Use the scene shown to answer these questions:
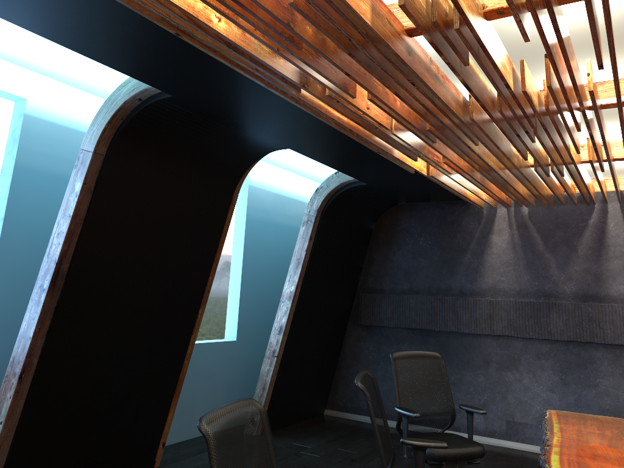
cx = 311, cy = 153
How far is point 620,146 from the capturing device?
517 cm

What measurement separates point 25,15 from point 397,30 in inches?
77.2

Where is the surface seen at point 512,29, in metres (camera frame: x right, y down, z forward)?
(1.42, -0.88, 3.78)

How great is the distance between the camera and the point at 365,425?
725 centimetres

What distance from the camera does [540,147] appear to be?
4.87m

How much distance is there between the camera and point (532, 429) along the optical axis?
640cm

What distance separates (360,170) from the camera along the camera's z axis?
5.92 metres

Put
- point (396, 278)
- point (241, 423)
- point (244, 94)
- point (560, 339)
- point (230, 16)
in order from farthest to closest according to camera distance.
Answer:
1. point (396, 278)
2. point (560, 339)
3. point (244, 94)
4. point (230, 16)
5. point (241, 423)

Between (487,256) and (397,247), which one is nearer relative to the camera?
(487,256)

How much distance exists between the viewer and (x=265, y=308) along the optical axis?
764 centimetres

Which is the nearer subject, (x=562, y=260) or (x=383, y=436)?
(x=383, y=436)

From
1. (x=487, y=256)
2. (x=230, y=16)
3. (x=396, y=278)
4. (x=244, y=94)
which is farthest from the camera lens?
(x=396, y=278)

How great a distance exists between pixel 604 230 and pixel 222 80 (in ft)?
17.4

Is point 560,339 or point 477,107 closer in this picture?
point 477,107

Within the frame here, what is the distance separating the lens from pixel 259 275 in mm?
7596

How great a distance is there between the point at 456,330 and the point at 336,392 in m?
2.04

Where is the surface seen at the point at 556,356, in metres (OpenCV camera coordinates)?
(2.96, 2.45, 6.46)

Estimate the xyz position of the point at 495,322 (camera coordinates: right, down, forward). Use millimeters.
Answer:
(2359, 2167, 6885)

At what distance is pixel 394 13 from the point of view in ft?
9.67

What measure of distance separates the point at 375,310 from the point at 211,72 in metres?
5.38

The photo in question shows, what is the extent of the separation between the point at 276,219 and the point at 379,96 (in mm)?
4960

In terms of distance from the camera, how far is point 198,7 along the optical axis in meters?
2.53

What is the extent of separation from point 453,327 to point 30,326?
5200mm
